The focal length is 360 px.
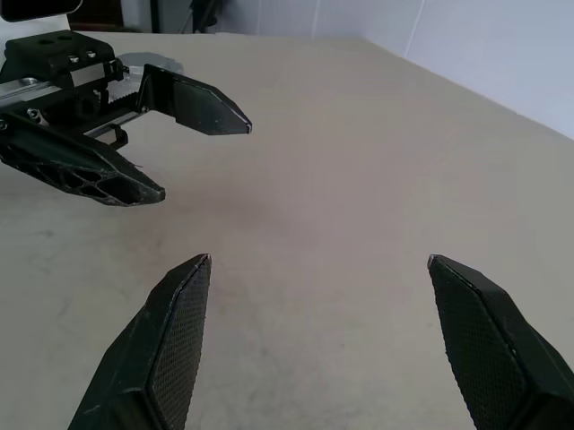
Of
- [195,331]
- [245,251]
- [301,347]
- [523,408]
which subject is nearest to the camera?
[523,408]

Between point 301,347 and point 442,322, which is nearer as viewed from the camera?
point 442,322

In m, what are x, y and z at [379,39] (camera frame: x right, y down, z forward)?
(0.222, -0.398, 0.808)

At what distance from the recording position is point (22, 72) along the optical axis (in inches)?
6.45

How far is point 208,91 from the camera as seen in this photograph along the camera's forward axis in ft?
0.621

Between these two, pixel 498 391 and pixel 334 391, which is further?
pixel 334 391

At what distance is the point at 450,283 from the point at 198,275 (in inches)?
2.58

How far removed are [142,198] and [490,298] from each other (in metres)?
0.122

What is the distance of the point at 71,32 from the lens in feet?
0.602

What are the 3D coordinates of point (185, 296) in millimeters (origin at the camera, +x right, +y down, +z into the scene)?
(-23, 19, 81)

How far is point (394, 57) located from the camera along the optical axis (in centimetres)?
79.2

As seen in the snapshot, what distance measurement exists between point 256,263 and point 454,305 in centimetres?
15.9

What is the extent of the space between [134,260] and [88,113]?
94 millimetres

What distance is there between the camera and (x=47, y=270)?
213 mm

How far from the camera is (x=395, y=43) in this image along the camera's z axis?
0.777 meters

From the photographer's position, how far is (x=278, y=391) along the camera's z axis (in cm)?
17.3

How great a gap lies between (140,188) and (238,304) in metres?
0.101

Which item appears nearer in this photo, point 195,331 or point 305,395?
point 195,331

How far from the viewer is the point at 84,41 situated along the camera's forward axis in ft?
0.576

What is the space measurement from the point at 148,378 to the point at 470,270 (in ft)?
0.257

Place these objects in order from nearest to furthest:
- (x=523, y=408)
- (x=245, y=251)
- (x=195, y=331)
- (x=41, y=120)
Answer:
(x=523, y=408) < (x=195, y=331) < (x=41, y=120) < (x=245, y=251)

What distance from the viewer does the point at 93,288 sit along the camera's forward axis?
0.207 m

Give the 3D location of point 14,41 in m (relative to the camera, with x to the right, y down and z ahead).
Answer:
(-0.125, -0.080, 0.163)
